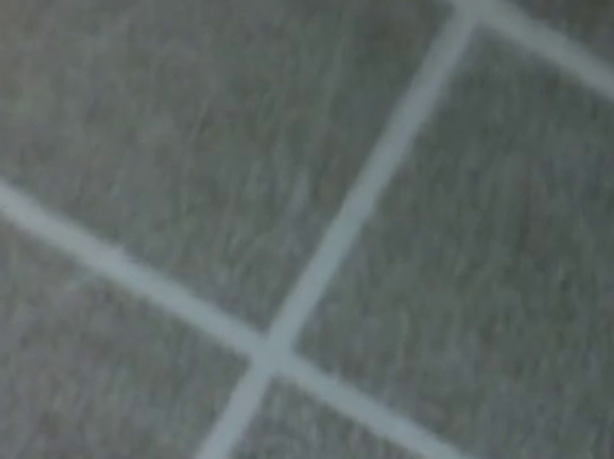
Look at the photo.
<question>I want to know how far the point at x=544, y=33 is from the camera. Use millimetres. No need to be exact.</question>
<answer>The z-distance from the camera to the point at x=544, y=33 is 122 millimeters.</answer>
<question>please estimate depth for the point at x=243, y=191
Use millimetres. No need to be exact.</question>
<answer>The range from the camera to the point at x=243, y=191 is 127 millimeters.</answer>
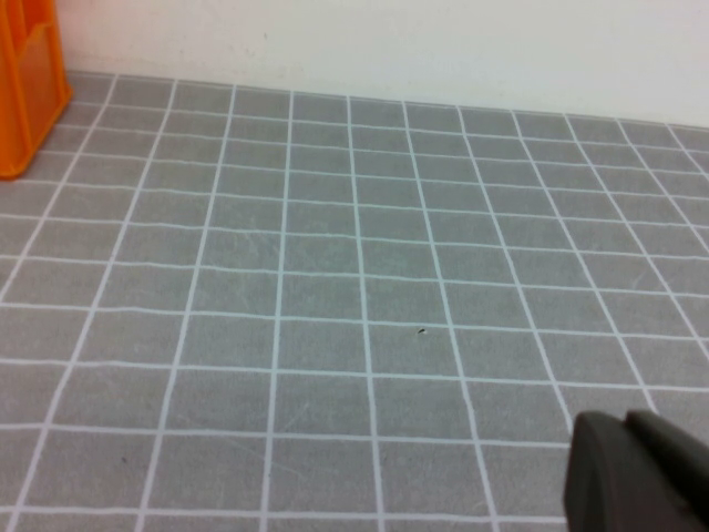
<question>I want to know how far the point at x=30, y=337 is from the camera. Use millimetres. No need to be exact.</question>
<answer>The z-distance from the camera to the point at x=30, y=337 is 330 millimeters.</answer>
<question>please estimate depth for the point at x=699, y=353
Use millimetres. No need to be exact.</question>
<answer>The range from the camera to the point at x=699, y=353 is 379 millimeters.</answer>
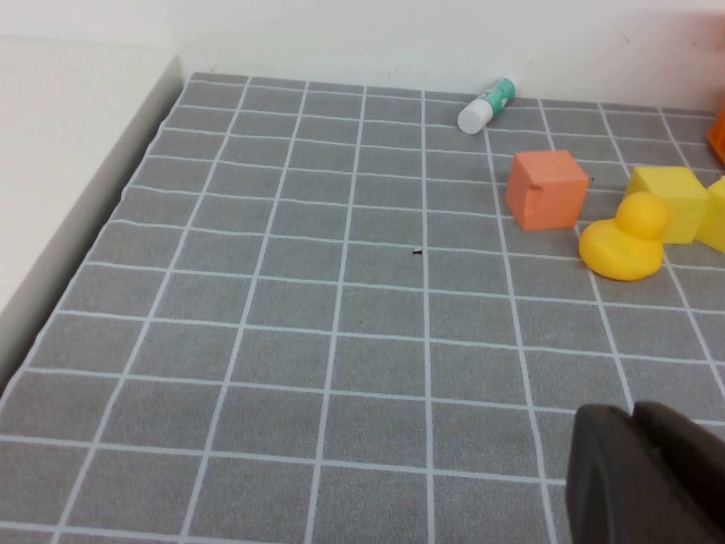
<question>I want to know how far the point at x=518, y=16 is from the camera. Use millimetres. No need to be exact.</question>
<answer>The z-distance from the camera to the point at x=518, y=16 is 549 millimeters.</answer>
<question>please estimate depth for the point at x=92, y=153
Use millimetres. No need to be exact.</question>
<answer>The range from the camera to the point at x=92, y=153 is 474 millimeters.</answer>
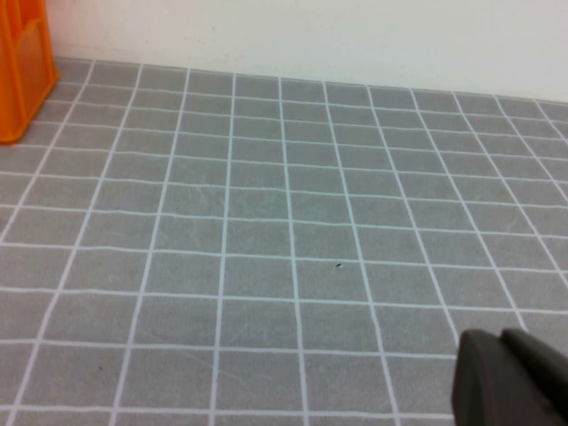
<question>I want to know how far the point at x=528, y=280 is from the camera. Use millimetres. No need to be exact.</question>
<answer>The z-distance from the camera to the point at x=528, y=280 is 378 millimeters.</answer>
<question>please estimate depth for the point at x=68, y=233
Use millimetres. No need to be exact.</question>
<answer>The range from the camera to the point at x=68, y=233 is 358 millimeters.</answer>
